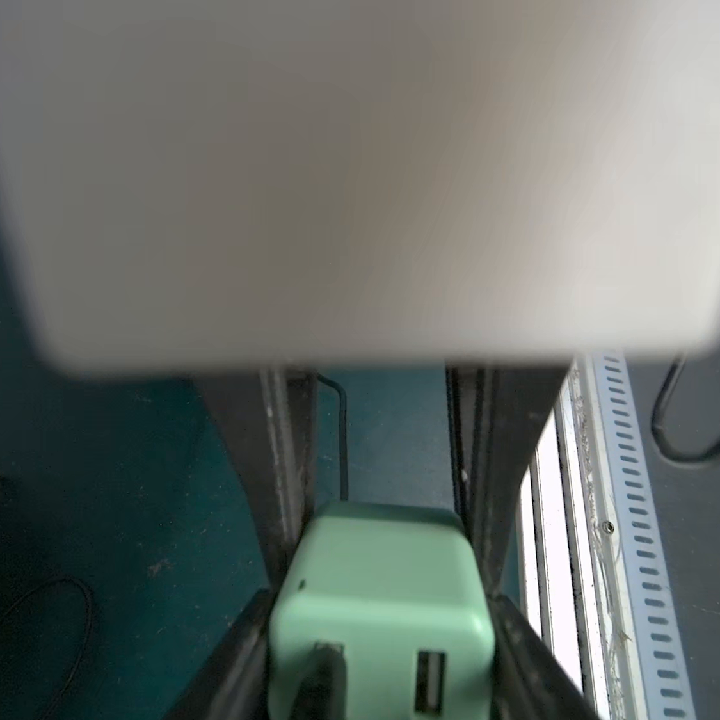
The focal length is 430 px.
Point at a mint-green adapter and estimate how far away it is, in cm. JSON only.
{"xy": [380, 593], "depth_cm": 8.0}
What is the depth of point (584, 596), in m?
0.330
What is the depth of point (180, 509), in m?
0.297
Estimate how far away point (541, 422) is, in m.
0.092
